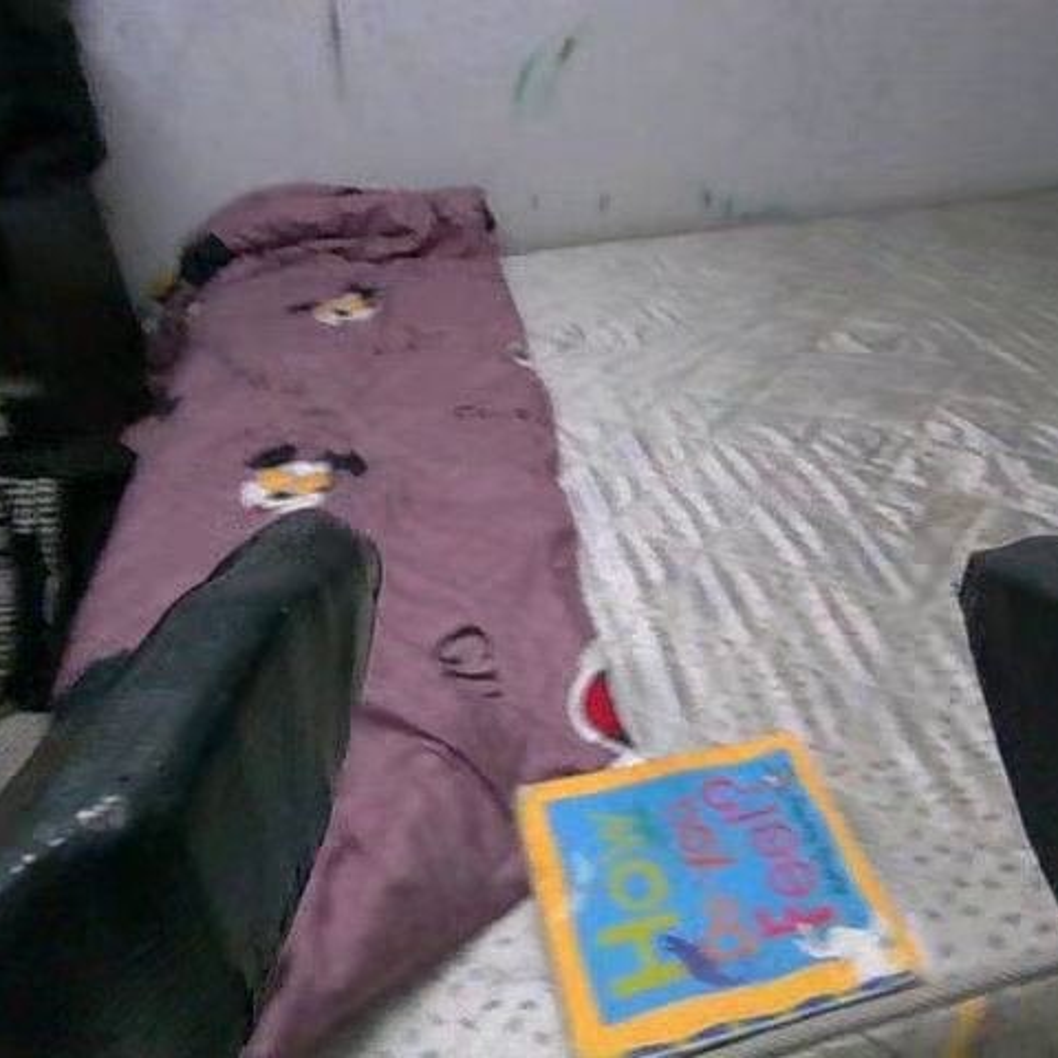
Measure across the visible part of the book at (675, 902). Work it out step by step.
Physical size: about 18.4 cm
Opposite edges: (546, 935), (862, 856)
Size in the image = sqrt((862 - 546)^2 + (935 - 856)^2) = 326 px
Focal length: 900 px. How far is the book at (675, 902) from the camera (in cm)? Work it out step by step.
Depth = focal length * physical size / size in the image = 900 * 18.4 / 326 = 50.8 cm
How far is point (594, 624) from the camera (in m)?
0.688
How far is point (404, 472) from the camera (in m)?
0.872
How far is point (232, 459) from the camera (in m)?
0.929
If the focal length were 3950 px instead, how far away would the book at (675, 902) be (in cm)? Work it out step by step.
Depth = focal length * physical size / size in the image = 3950 * 18.4 / 326 = 222.9 cm
